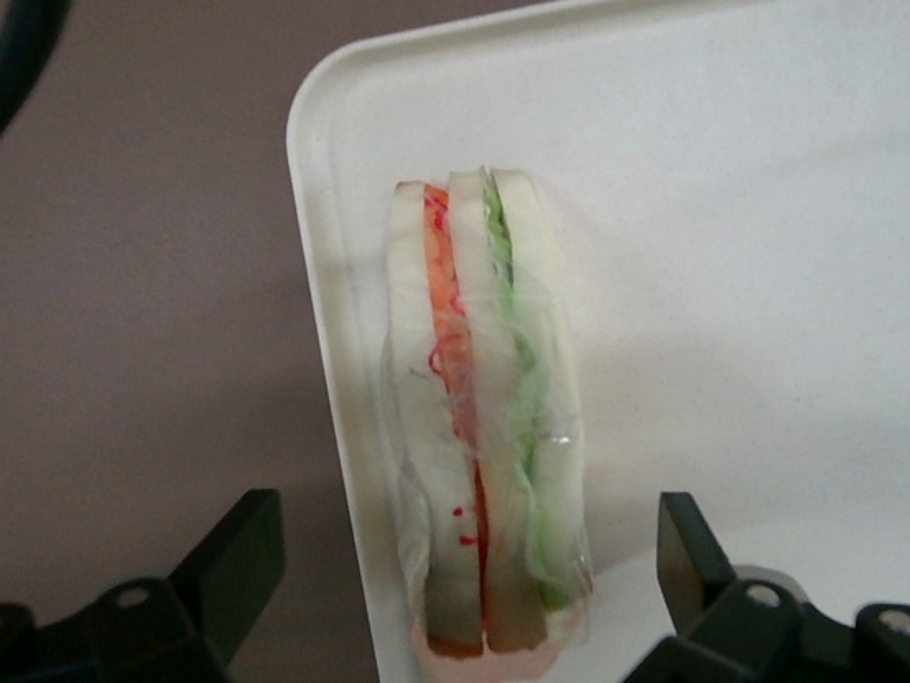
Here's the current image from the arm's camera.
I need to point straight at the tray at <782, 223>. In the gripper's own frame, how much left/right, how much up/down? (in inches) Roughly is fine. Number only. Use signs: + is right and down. [4, -3]
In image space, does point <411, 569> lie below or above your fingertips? below
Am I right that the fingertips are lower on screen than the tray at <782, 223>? yes
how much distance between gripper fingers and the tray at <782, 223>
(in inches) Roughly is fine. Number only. 5
